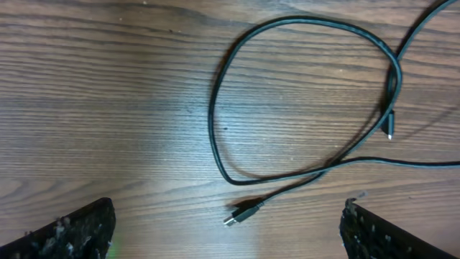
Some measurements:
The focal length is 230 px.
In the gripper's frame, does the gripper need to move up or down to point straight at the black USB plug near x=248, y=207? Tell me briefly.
Shift down.

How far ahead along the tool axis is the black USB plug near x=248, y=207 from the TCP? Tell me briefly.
About 127 mm.

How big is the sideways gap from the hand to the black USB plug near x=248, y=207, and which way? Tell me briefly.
20 mm right, roughly.

